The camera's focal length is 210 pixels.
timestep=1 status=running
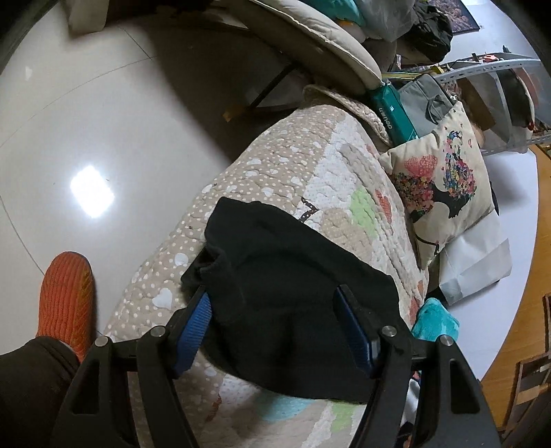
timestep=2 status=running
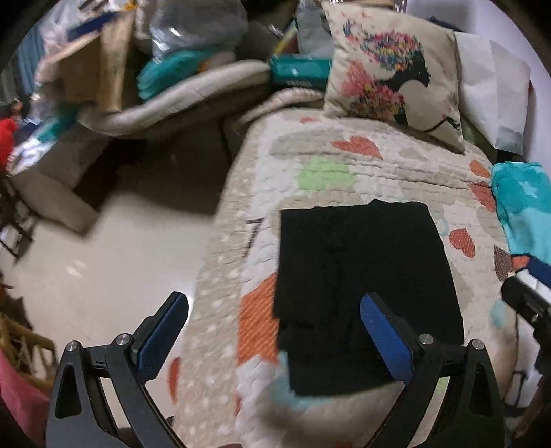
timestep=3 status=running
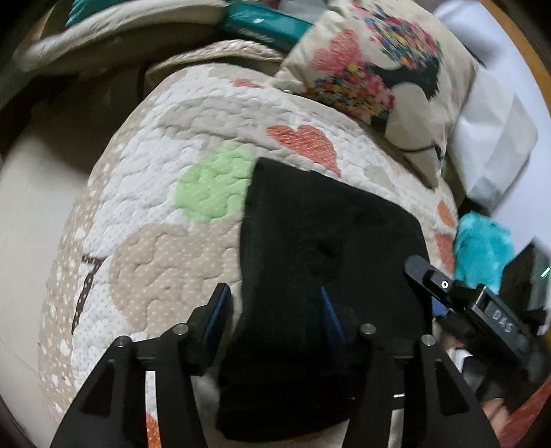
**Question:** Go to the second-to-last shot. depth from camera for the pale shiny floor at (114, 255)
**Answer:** Around 641 millimeters

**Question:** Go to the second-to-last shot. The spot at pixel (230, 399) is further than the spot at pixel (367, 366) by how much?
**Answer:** Around 21 millimeters

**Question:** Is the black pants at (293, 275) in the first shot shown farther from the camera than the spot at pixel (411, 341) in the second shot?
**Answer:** Yes

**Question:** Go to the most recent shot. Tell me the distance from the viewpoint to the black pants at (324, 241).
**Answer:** Around 161 millimeters

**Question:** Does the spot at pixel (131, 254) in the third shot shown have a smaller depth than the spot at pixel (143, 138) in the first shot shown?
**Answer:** Yes

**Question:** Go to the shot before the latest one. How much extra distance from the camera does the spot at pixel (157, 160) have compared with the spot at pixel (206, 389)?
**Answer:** Around 765 millimeters

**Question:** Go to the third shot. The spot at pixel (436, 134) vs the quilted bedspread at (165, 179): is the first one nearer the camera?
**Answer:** No

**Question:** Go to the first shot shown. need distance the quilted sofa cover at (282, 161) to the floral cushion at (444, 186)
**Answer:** Around 439 millimeters

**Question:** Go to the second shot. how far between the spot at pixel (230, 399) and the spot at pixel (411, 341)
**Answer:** Around 186 millimeters

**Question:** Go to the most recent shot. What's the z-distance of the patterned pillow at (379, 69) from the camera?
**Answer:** Around 215 millimeters

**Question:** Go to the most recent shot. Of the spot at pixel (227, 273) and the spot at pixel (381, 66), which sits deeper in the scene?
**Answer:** The spot at pixel (381, 66)

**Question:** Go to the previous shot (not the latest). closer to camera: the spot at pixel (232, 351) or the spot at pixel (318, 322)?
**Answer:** The spot at pixel (318, 322)

